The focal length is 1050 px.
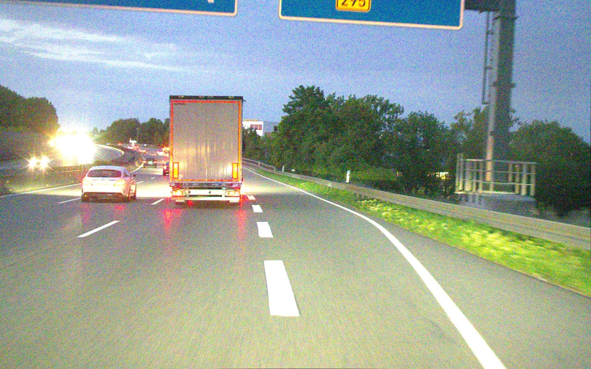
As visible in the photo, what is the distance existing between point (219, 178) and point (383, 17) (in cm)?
802

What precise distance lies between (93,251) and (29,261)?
2.07m

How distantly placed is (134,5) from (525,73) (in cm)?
1196

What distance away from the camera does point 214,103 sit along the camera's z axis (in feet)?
117

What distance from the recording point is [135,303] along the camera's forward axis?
11.6 meters

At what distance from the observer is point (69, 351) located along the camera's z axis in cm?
854

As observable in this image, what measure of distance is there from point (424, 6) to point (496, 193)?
601 centimetres

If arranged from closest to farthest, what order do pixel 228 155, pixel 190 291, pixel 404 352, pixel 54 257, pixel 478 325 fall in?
pixel 404 352, pixel 478 325, pixel 190 291, pixel 54 257, pixel 228 155

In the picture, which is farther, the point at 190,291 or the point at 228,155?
the point at 228,155

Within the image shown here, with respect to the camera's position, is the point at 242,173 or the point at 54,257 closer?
the point at 54,257

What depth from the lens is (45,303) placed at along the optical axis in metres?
11.5

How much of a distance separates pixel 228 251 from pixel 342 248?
88.0 inches

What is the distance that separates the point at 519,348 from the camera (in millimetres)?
8996

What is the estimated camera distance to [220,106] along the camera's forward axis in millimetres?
35580

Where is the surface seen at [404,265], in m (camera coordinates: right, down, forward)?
(1.71, 1.31, 16.34)

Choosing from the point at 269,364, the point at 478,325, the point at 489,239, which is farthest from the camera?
the point at 489,239

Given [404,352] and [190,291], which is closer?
[404,352]

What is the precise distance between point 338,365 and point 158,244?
12256 mm

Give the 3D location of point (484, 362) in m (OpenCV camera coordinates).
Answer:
(1.49, 1.42, 8.28)

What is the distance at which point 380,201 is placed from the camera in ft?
127

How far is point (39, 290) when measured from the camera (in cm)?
1262

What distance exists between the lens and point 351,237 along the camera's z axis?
73.6 ft

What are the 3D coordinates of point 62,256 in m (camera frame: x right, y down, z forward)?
(-3.72, 1.22, 17.00)
